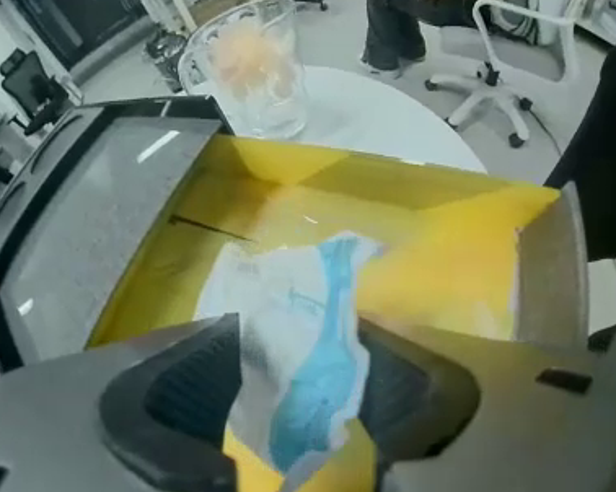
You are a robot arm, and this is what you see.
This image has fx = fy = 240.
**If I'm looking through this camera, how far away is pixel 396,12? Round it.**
0.8 m

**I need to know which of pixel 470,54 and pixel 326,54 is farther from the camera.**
pixel 326,54

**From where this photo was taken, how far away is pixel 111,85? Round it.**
2.1 m

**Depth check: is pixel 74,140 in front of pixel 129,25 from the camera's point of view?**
yes

